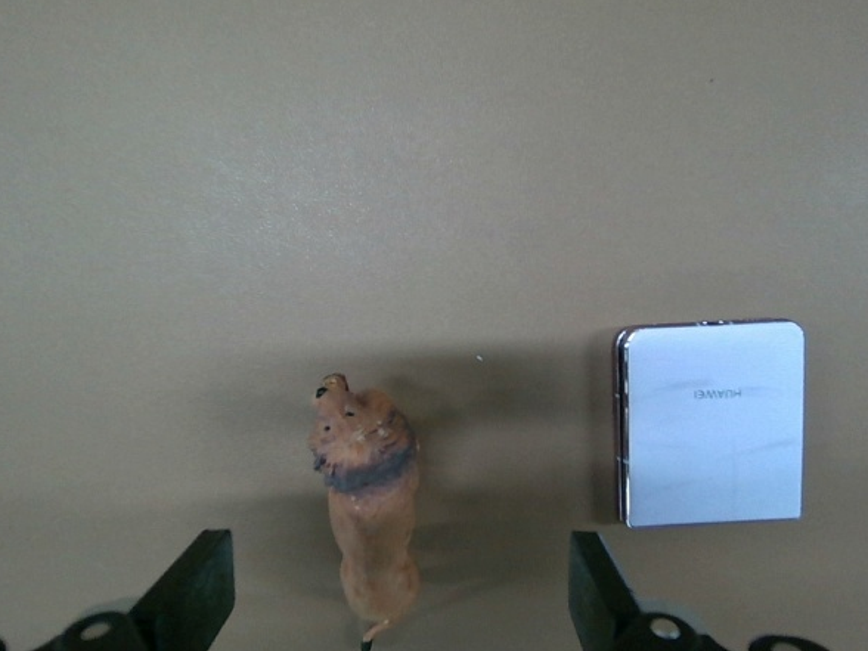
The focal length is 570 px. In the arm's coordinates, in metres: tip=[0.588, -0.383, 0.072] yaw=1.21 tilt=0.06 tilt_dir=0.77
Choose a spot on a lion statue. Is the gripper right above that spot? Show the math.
Lion statue: pixel (365, 517)
Going straight down, the gripper lands at: (403, 503)
Offset right in the picture ≈ -0.013 m
Offset up in the picture ≈ -0.004 m
Picture right, in the arm's axes = (cos(yaw), sin(yaw)) = (cos(1.21), sin(1.21)) = (0.353, 0.936)
Picture up, in the arm's axes = (-sin(yaw), cos(yaw)) = (-0.936, 0.353)
Move = offset right × picture right + offset up × picture up = -0.013 × (0.353, 0.936) + (-0.004) × (-0.936, 0.353) = (-0.001, -0.014) m
Target = tip + move = (0.588, -0.383) + (-0.001, -0.014) = (0.587, -0.397) m
Distance to move = √((-0.001)² + (-0.014)²) = 0.014 m
Lined up (within 0.02 m)? 0.014 < 0.02, so yes
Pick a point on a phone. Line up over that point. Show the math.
Phone: pixel (712, 422)
Going straight down, the gripper lands at: (403, 503)
Offset right in the picture ≈ 0.129 m
Offset up in the picture ≈ 0.012 m
Picture right, in the arm's axes = (cos(yaw), sin(yaw)) = (cos(1.21), sin(1.21)) = (0.353, 0.936)
Picture up, in the arm's axes = (-sin(yaw), cos(yaw)) = (-0.936, 0.353)
Move = offset right × picture right + offset up × picture up = 0.129 × (0.353, 0.936) + 0.012 × (-0.936, 0.353) = (0.034, 0.125) m
Target = tip + move = (0.588, -0.383) + (0.034, 0.125) = (0.622, -0.258) m
Distance to move = √(0.034² + 0.125²) = 0.130 m
Lined up to begin with (within 0.02 m)? 0.130 ≥ 0.02, so no
